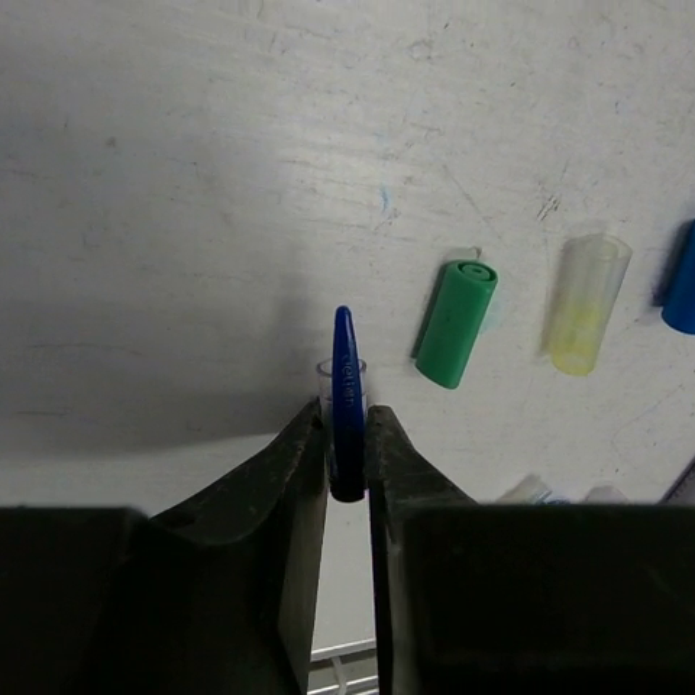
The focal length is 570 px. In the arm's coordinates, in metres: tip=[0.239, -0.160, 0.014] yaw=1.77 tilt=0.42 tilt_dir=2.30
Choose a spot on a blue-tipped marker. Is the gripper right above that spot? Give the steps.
Blue-tipped marker: at (348, 419)
Where the gripper would land: (343, 408)
Offset right in the image ≈ -0.005 m
Offset up in the image ≈ 0.016 m
Image right, in the arm's axes = (cos(yaw), sin(yaw)) = (cos(1.77), sin(1.77)) = (-0.198, 0.980)
Image up, in the arm's axes = (-sin(yaw), cos(yaw)) = (-0.980, -0.198)
Move = offset right × image right + offset up × image up = -0.005 × (-0.198, 0.980) + 0.016 × (-0.980, -0.198) = (-0.015, -0.008) m
Target = tip + move = (0.239, -0.160) + (-0.015, -0.008) = (0.224, -0.168) m
Distance to move = √((-0.015)² + (-0.008)²) = 0.017 m
Lined up (within 0.02 m)? 0.017 < 0.02, so yes
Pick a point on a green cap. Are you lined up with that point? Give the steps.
Green cap: at (468, 283)
Where the gripper would land: (343, 408)
Offset right in the image ≈ 0.028 m
Offset up in the image ≈ 0.038 m
Image right, in the arm's axes = (cos(yaw), sin(yaw)) = (cos(1.77), sin(1.77)) = (-0.198, 0.980)
Image up, in the arm's axes = (-sin(yaw), cos(yaw)) = (-0.980, -0.198)
Move = offset right × image right + offset up × image up = 0.028 × (-0.198, 0.980) + 0.038 × (-0.980, -0.198) = (-0.043, 0.020) m
Target = tip + move = (0.239, -0.160) + (-0.043, 0.020) = (0.196, -0.140) m
Distance to move = √((-0.043)² + 0.020²) = 0.047 m
Lined up (within 0.02 m)? 0.047 ≥ 0.02, so no
